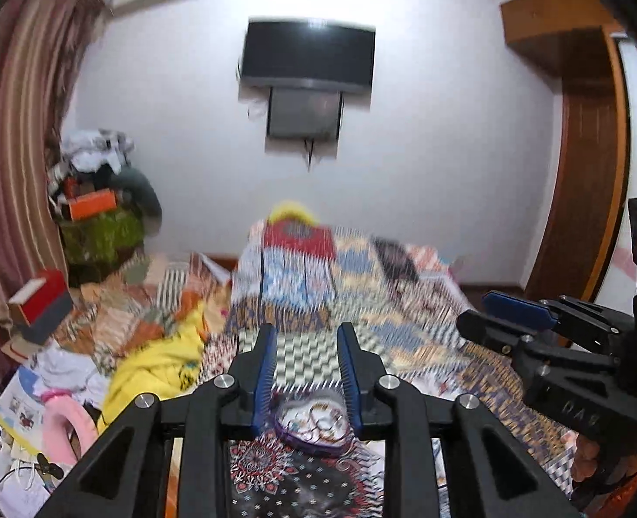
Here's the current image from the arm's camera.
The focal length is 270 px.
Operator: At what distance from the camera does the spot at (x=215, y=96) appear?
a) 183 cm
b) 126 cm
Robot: b
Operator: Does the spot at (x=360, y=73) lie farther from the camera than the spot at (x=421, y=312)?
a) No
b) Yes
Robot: b
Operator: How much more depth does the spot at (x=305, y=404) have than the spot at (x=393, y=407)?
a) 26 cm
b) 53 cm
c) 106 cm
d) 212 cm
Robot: a
